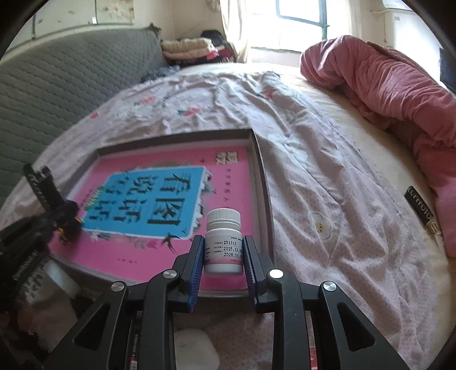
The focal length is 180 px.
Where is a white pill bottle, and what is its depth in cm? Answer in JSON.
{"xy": [224, 236], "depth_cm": 11.0}
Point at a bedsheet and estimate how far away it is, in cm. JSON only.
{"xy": [339, 235], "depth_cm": 15.3}
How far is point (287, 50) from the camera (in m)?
1.863
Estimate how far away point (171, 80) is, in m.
0.676
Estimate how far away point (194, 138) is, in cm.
26.2
